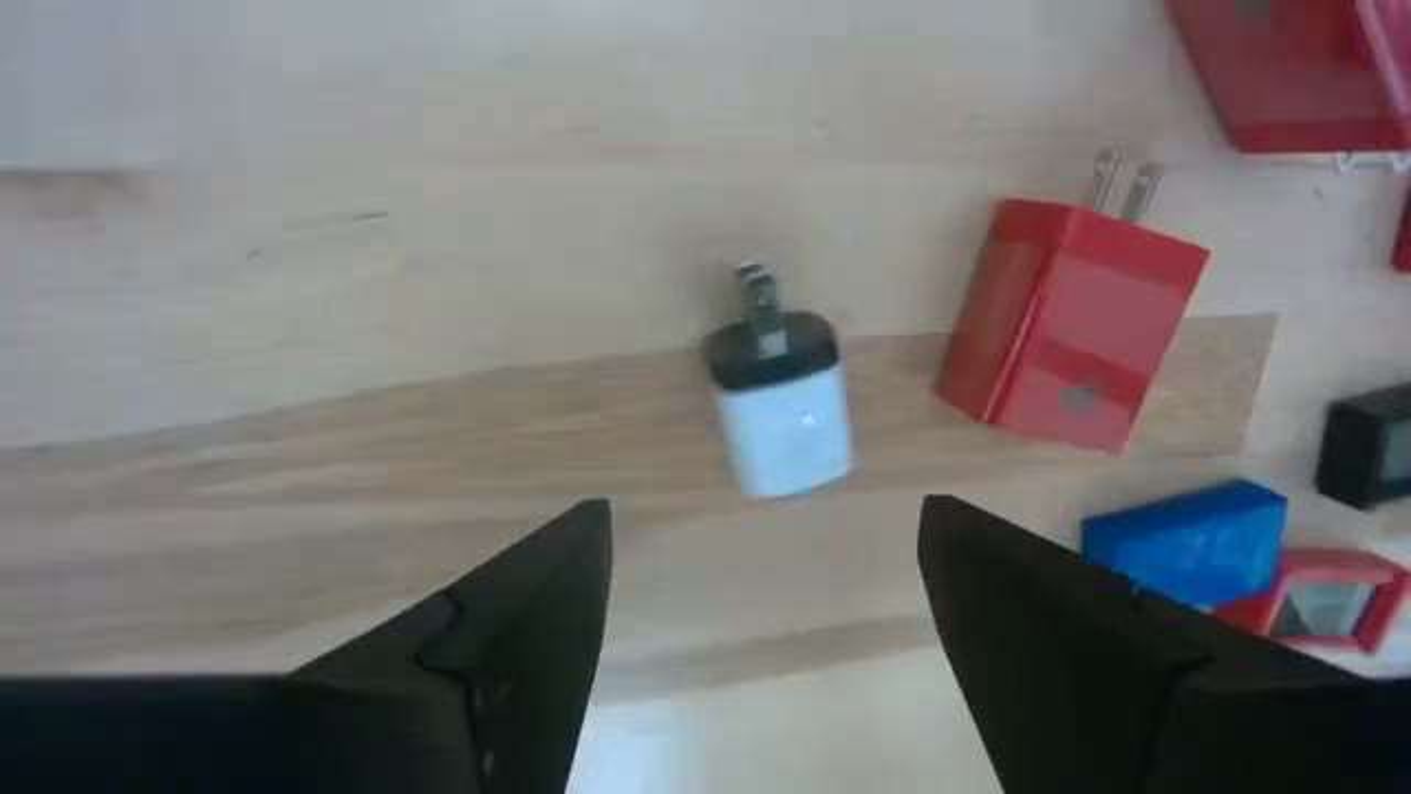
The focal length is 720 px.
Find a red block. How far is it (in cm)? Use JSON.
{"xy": [1085, 279], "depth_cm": 16.9}
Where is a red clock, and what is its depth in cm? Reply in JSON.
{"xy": [1330, 605], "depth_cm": 25.1}
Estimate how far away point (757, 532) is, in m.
0.205
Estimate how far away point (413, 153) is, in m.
0.154
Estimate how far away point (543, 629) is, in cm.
7.4
